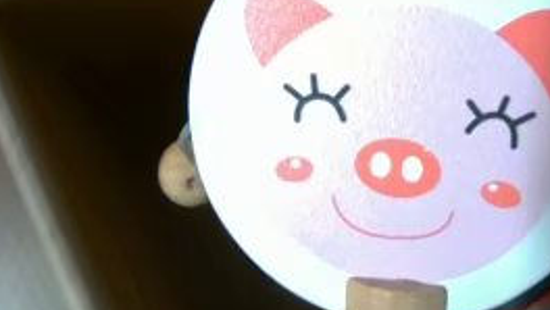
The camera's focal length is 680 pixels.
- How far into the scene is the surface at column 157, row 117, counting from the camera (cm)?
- 25.0 cm
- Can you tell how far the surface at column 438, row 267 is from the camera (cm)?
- 7.9 cm
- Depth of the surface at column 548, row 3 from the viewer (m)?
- 0.073 m
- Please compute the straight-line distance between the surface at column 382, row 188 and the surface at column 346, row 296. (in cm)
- 1.4 cm
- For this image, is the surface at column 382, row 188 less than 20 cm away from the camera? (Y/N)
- Y
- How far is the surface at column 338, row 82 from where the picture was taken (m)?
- 0.078 m
